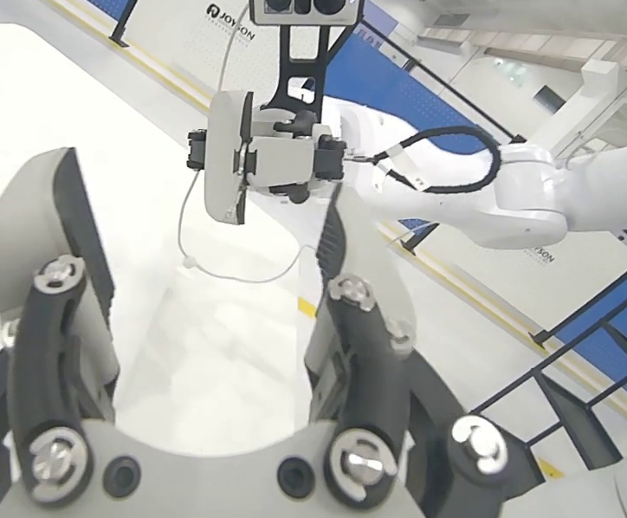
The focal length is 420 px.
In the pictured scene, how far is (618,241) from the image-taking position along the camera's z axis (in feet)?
13.049

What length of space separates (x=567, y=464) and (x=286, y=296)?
10.385ft

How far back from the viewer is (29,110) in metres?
0.408

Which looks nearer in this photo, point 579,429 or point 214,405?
point 214,405

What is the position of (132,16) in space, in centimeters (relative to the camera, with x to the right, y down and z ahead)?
(-131.5, -180.7, 266.7)

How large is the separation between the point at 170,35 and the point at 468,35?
16.712ft

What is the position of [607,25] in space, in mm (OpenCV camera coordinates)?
(3690, -2890, 5428)

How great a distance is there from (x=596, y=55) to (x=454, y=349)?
4.416m

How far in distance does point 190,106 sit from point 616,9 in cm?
547.3

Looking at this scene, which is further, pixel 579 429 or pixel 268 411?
pixel 579 429

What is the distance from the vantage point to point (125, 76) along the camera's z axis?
249.0 cm

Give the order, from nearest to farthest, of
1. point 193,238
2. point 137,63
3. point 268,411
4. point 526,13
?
point 268,411
point 193,238
point 137,63
point 526,13

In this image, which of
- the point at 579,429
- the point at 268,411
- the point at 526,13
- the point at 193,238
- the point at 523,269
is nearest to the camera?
the point at 268,411

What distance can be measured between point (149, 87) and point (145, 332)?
2.827 metres

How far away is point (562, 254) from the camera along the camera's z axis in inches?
160.77

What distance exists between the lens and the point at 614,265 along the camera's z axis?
13.454 feet

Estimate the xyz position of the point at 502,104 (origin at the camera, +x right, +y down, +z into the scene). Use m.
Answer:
(2.659, -2.181, 6.202)

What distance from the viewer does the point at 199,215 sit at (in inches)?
21.51

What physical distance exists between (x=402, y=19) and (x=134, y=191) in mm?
7359

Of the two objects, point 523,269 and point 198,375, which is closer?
point 198,375

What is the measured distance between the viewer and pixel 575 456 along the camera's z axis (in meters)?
3.233

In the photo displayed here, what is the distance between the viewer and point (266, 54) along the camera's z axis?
2.891 m

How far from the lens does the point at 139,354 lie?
1.088ft
